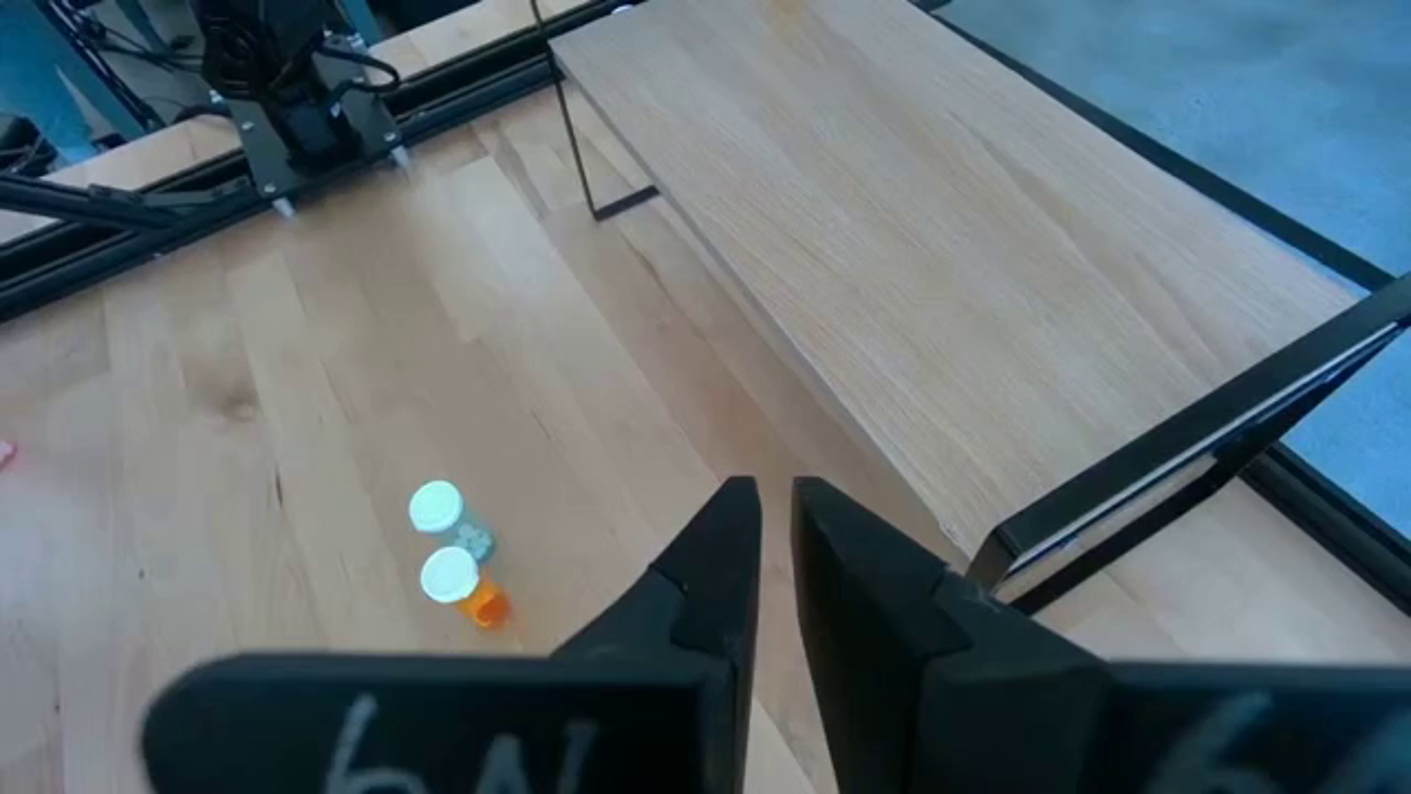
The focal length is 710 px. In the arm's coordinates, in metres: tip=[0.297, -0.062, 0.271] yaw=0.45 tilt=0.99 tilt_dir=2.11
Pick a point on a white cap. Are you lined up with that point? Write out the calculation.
White cap: at (448, 572)
Where the gripper would land, going straight down: (804, 772)
Error right in the picture ≈ -0.167 m
Error up in the picture ≈ 0.083 m
Picture right, in the arm's axes = (cos(yaw), sin(yaw)) = (cos(0.45), sin(0.45)) = (0.900, 0.435)
Picture up, in the arm's axes = (-sin(yaw), cos(yaw)) = (-0.435, 0.900)
Move = error right × picture right + error up × picture up = -0.167 × (0.900, 0.435) + 0.083 × (-0.435, 0.900) = (-0.186, 0.002) m
Goal = tip + move = (0.297, -0.062) + (-0.186, 0.002) = (0.111, -0.060) m
Length of the move = √((-0.186)² + 0.002²) = 0.186 m
Lined up (within 0.02 m)? 0.186 ≥ 0.02, so no
